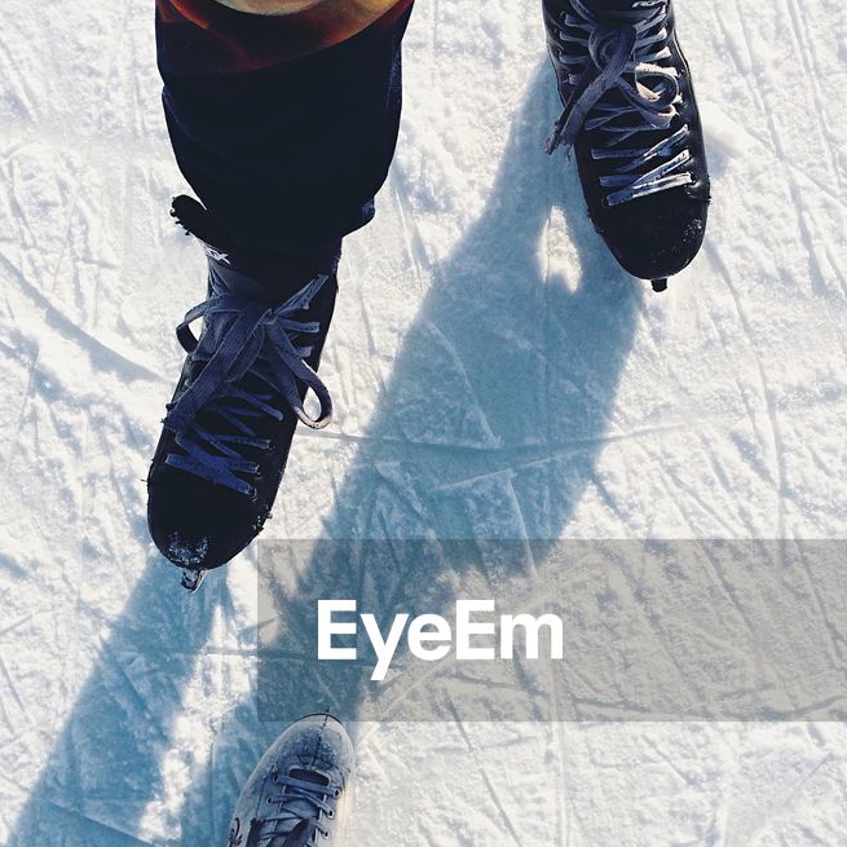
[request] Please report the distance between the lens and the black ice skate at pixel (238, 397). Give it in metres. Answer in a sentence.
[reply] Seen from the camera, the black ice skate at pixel (238, 397) lies at a depth of 1.198 metres.
